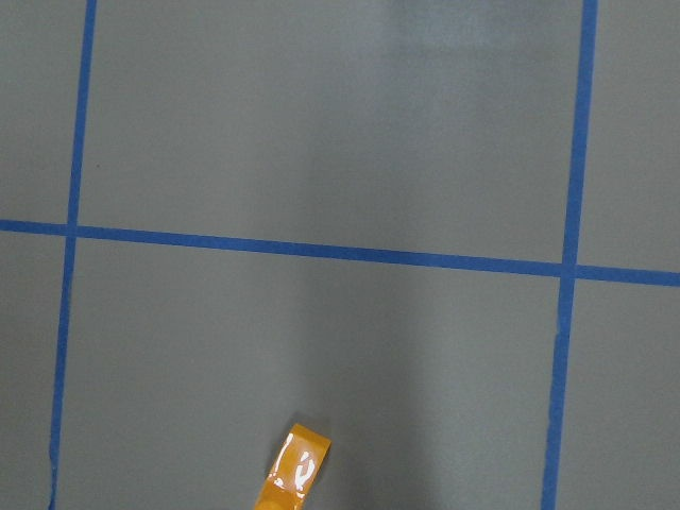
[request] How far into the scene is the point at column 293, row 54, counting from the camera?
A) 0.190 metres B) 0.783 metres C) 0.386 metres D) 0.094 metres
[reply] C
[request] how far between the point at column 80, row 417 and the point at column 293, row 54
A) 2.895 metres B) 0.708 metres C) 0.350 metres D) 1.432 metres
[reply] C
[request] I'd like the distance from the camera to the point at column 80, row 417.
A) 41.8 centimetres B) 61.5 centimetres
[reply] A
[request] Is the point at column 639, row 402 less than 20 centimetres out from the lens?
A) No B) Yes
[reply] A
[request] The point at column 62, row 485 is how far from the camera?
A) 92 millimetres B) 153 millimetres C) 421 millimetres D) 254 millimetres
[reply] C
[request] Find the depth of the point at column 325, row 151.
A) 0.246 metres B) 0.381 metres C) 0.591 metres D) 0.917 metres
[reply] B
